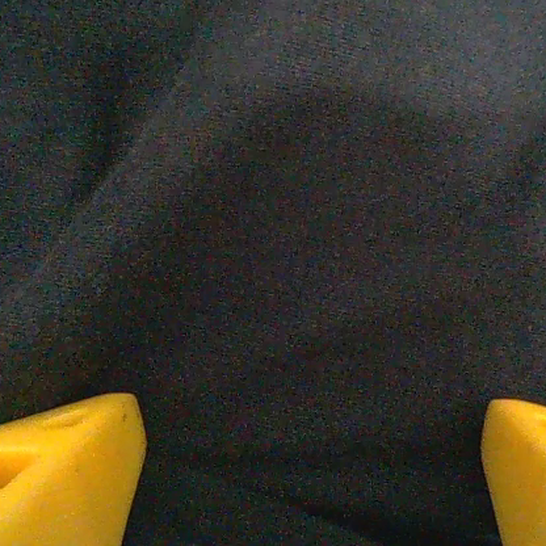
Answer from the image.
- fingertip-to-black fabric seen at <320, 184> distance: 4 centimetres
